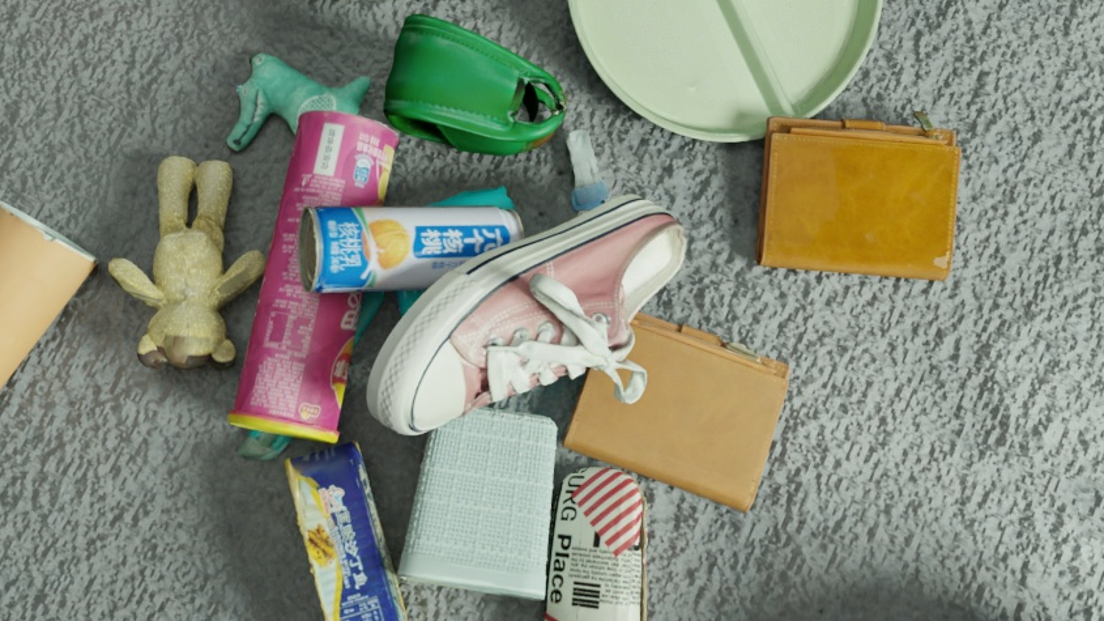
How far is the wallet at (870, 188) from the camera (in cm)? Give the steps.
Opposite edges: (759, 198), (957, 198)
Physical size across the line of sight: about 13.6 cm
Size in the image = 957 - 759 = 198 px
Focal length: about 1200 px
Depth = focal length * physical size / size in the image = 1200 * 13.6 / 198 = 82.4 cm
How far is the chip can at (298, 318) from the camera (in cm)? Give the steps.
Opposite edges: (351, 113), (281, 440)
Physical size across the line of sight: about 22.0 cm
Size in the image = sqrt((351 - 281)^2 + (440 - 113)^2) = 334 px
Depth = focal length * physical size / size in the image = 1200 * 22.0 / 334 = 79.0 cm
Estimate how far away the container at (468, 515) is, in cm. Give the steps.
Opposite edges: (496, 409), (471, 591)
Physical size across the line of sight: about 11.7 cm
Size in the image = sqrt((496 - 471)^2 + (591 - 409)^2) = 184 px
Depth = focal length * physical size / size in the image = 1200 * 11.7 / 184 = 76.3 cm
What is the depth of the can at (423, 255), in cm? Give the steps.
Opposite edges: (299, 238), (520, 238)
Physical size across the line of sight: about 13.8 cm
Size in the image = 520 - 299 = 221 px
Depth = focal length * physical size / size in the image = 1200 * 13.8 / 221 = 74.9 cm
